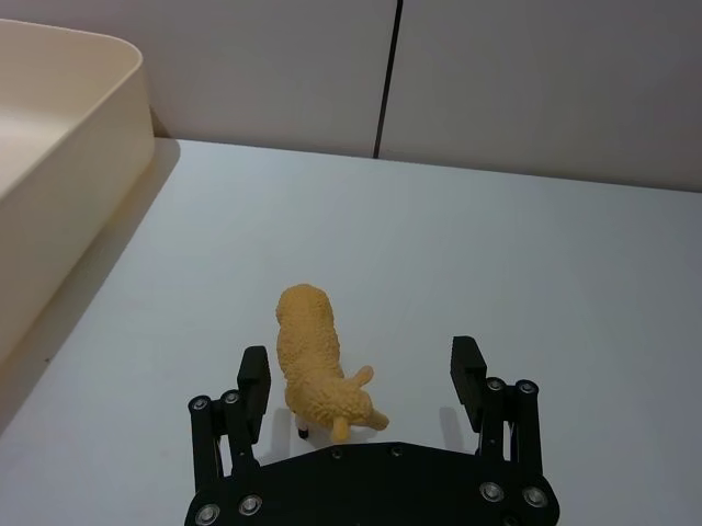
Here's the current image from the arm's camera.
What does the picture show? A black robot gripper is over a white surface with a yellow-orange toy animal between its open fingers and a cream-coloured bin at the left.
Distance of the yellow woolly toy @ x=315, y=368 from the lens in mm? 172
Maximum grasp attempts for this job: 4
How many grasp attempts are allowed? Up to 4 grasp attempts are allowed.
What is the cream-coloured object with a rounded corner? A plastic bin or tray
